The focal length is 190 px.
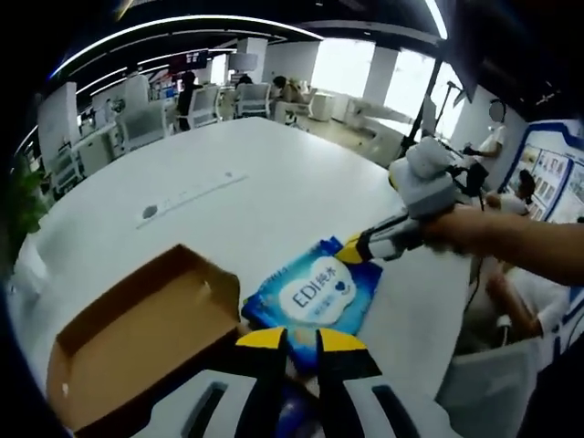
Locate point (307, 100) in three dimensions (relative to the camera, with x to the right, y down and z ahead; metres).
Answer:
(0.080, -2.336, 2.632)

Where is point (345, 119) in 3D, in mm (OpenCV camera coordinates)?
(1000, -2784, 3784)

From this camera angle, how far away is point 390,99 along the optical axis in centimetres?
294.3

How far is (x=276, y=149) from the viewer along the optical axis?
0.591 meters

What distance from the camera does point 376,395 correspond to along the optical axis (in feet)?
0.161

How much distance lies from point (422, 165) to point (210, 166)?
504 millimetres

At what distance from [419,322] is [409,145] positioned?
78.7 cm

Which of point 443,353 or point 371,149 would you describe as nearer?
point 443,353

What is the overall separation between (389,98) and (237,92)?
3000 mm

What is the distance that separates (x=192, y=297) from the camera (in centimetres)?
18.1

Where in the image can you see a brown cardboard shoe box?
(137, 338)

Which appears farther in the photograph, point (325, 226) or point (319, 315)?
point (325, 226)

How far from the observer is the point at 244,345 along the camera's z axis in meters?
0.084

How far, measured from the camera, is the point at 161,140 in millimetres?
611

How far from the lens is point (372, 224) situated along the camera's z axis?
392 mm

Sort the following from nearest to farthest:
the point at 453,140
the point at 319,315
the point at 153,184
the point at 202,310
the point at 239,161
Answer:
the point at 202,310 → the point at 319,315 → the point at 153,184 → the point at 239,161 → the point at 453,140

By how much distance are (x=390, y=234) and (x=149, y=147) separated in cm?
92.7

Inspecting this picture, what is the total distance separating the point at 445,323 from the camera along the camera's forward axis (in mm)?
249
